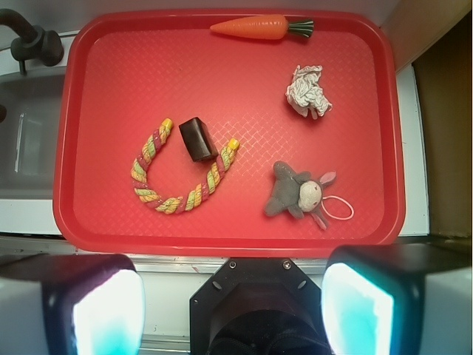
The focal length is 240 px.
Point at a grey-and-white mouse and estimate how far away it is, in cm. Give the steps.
Pixel: (299, 194)
Endpoints: (296, 217), (305, 171)
Size in the image = √((305 − 296)² + (217 − 171)²) = 47 px
Actual size ≈ 4.9 cm
Depth = focal length × actual size ÷ size in the image = 240 × 4.9 ÷ 47 = 25.0 cm
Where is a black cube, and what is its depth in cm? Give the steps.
Pixel: (196, 137)
Endpoints: (188, 120), (206, 160)
Size in the image = √((206 − 188)² + (160 − 120)²) = 44 px
Actual size ≈ 4.5 cm
Depth = focal length × actual size ÷ size in the image = 240 × 4.5 ÷ 44 = 24.5 cm
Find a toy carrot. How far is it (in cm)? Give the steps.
Pixel: (259, 27)
Endpoints: (211, 27), (312, 27)
Size in the image = 312 − 211 = 101 px
Actual size ≈ 12.5 cm
Depth = focal length × actual size ÷ size in the image = 240 × 12.5 ÷ 101 = 29.7 cm
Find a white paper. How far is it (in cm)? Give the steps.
Pixel: (307, 92)
Endpoints: (287, 97), (322, 88)
Size in the image = √((322 − 287)² + (97 − 88)²) = 36 px
Actual size ≈ 3.9 cm
Depth = focal length × actual size ÷ size in the image = 240 × 3.9 ÷ 36 = 26.0 cm
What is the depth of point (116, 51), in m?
0.302
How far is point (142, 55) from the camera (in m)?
0.301
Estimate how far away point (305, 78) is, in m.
0.266
